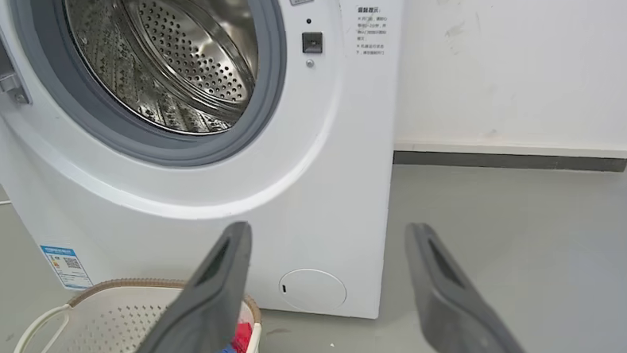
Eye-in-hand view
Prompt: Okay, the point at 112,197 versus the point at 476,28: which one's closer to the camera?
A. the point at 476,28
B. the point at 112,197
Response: B.

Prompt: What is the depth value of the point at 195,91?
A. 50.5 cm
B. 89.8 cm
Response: B.

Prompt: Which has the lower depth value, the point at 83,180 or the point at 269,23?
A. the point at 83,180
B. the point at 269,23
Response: B.

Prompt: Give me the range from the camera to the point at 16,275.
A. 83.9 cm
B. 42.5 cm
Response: A.

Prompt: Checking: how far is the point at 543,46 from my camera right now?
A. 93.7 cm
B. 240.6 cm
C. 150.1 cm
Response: A.

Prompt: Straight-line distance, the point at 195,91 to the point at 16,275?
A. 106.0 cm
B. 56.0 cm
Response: B.

